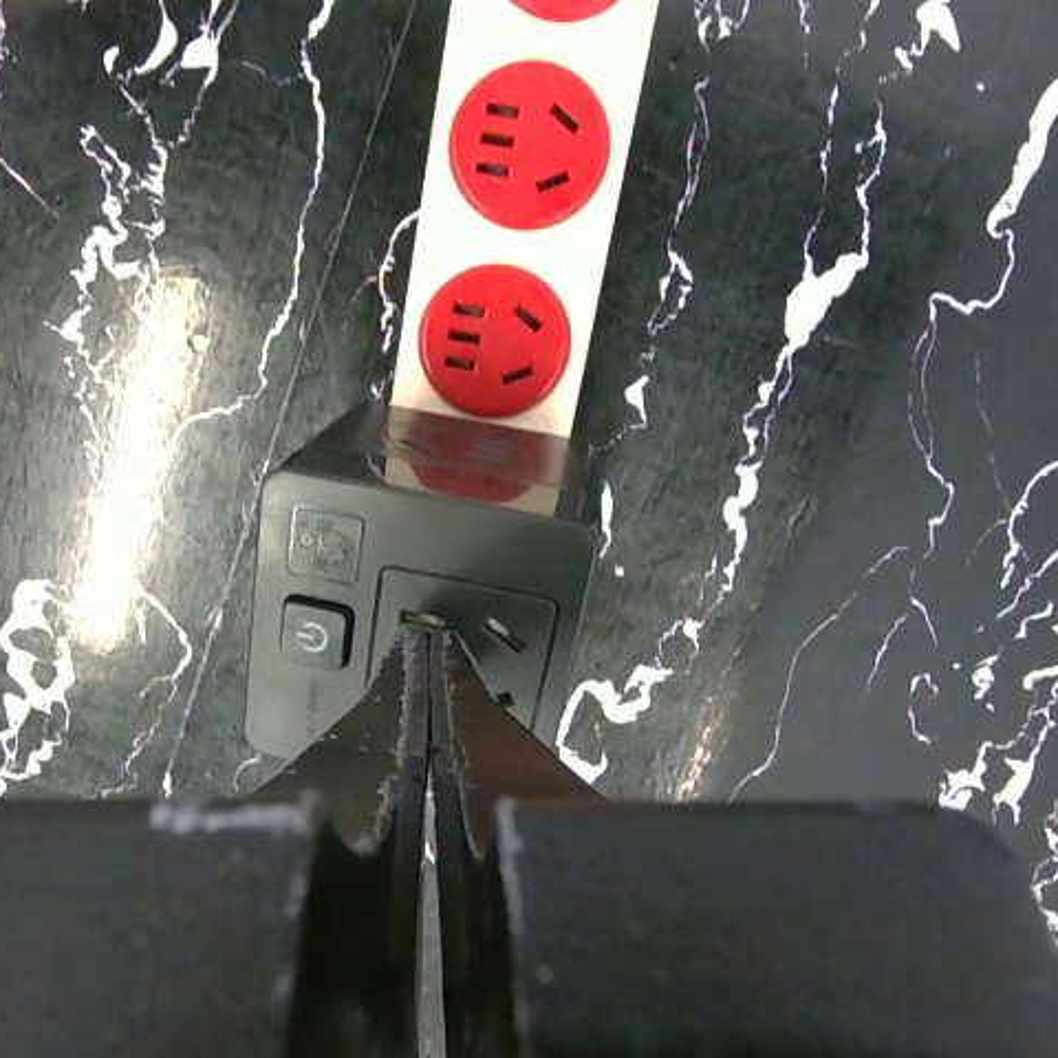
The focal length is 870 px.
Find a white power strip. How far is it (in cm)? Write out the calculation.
Position in the image: (514, 232)
Opposite edges: (424, 188), (613, 219)
Apparent size = sqrt((613 - 424)^2 + (219 - 188)^2) = 192 px
Real size: about 4.5 cm
Depth = focal length * real size / apparent size = 870 * 4.5 / 192 = 20.4 cm
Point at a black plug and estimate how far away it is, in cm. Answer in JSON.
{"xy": [419, 616], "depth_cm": 15.0}
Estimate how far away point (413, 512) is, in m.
0.143
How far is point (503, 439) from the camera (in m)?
0.196
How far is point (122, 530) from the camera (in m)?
0.260
